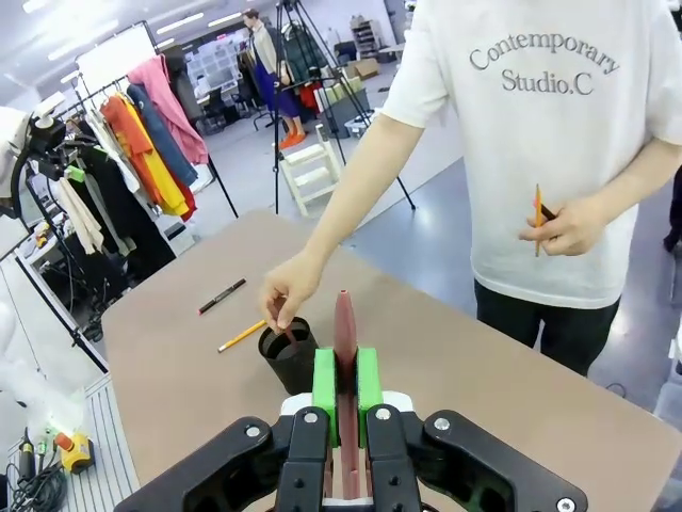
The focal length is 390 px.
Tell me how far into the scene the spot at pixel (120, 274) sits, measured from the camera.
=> 2.913 metres
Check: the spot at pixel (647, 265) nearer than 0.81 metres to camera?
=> No
